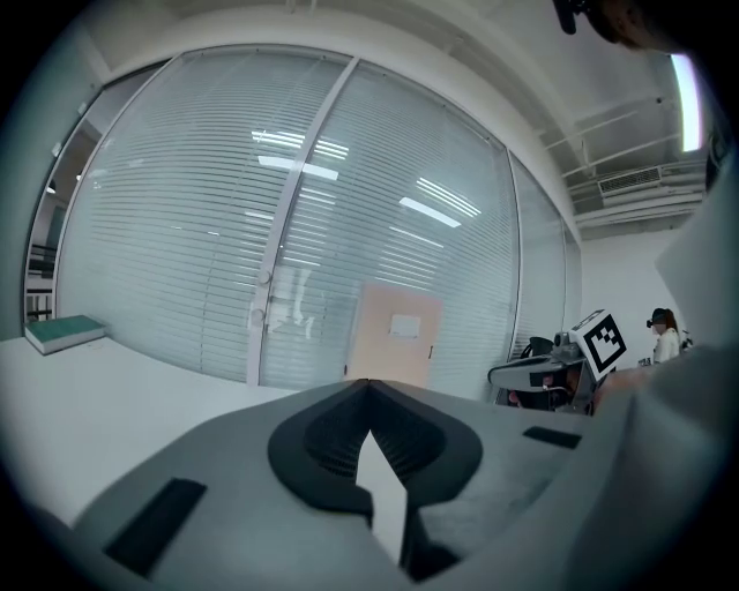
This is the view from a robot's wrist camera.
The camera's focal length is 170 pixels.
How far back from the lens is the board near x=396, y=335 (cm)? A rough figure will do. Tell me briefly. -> Somewhere near 44cm.
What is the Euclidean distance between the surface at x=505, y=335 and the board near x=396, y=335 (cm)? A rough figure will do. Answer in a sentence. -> The distance is about 72cm.
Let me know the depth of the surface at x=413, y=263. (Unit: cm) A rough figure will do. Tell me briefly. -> Estimated at 57cm.
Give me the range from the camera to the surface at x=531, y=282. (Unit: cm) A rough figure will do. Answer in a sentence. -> It's roughly 85cm from the lens.
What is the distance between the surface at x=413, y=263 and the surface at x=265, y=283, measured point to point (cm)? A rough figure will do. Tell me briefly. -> Close to 45cm.
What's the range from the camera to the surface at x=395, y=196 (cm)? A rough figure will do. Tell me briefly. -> Around 54cm.
